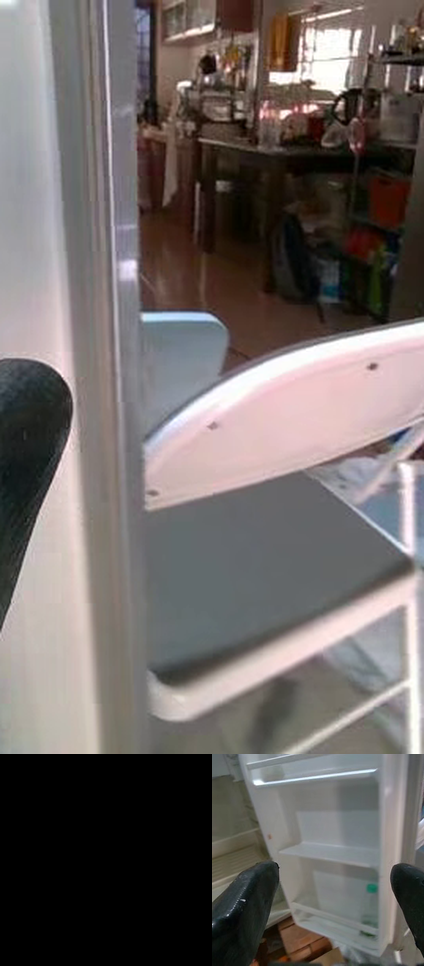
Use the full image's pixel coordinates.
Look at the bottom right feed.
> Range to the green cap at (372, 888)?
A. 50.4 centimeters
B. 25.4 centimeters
A
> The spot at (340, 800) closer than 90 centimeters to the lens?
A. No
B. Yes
B
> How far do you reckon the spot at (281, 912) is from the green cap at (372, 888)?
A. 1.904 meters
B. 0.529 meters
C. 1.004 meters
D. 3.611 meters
B
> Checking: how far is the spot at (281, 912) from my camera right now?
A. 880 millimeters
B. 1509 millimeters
A
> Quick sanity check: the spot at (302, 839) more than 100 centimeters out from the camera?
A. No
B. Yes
A
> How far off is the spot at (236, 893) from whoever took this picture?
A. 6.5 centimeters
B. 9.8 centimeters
A
